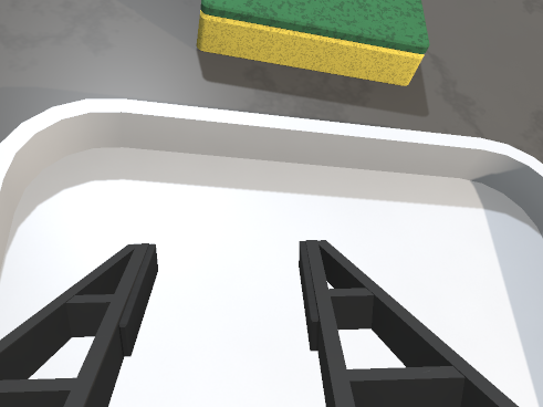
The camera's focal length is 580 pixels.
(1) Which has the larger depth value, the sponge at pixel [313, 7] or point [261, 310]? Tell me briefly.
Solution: It would be the sponge at pixel [313, 7].
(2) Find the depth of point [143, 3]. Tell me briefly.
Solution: 30.3 cm or so.
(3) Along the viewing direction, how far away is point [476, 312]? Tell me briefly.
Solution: Depth: 23.7 cm.
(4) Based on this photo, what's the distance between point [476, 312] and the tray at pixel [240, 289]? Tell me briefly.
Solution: That's roughly 9.9 cm.
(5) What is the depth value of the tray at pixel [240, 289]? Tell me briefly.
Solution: About 22.3 cm.
